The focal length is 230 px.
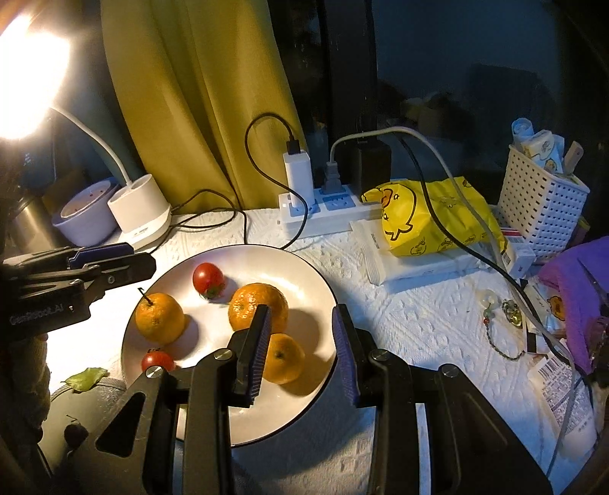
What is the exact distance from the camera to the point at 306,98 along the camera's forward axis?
0.911 feet

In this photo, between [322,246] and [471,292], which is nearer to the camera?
[471,292]

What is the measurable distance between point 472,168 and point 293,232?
0.377 metres

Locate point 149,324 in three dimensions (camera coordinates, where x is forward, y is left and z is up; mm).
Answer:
(145, 116, -57)

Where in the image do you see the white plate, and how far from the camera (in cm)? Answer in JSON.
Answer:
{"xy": [324, 289], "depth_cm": 17.4}

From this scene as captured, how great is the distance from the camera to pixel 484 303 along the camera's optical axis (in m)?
0.163

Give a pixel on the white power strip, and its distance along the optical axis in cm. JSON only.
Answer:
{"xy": [324, 209], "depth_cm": 26.2}

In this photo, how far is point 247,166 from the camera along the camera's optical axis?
0.945 feet

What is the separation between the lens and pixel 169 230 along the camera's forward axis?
29.9cm

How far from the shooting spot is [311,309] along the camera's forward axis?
0.176 m

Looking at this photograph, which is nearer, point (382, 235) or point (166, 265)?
point (382, 235)

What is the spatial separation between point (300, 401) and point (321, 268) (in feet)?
0.437

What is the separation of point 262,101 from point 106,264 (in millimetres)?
219

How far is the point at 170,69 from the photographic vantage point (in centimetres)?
17.5

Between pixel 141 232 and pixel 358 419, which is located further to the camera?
pixel 141 232

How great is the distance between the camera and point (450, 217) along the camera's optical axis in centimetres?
17.2

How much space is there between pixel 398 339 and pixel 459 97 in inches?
14.81

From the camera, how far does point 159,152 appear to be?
10.84 inches

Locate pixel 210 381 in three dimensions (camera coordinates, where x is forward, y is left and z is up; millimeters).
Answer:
(62, 29, -42)
